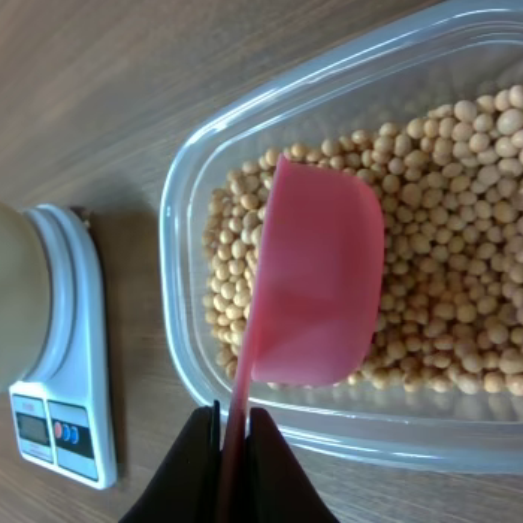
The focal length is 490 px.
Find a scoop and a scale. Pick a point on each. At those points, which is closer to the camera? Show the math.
Scoop: at (316, 298), depth ~ 13.3 cm
Scale: at (60, 396), depth ~ 37.4 cm
Compare the depths: 13.3 < 37.4
Closer: scoop
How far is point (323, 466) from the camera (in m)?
0.228
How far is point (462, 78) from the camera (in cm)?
14.0
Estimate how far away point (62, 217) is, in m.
0.375
